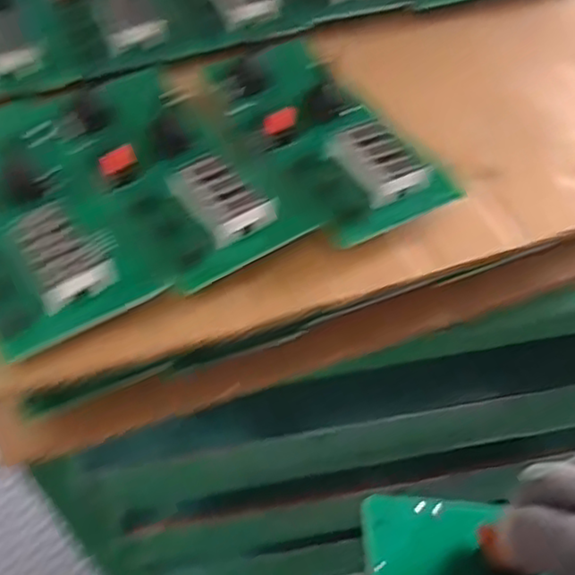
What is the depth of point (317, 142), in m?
0.296
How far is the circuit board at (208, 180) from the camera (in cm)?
28.9
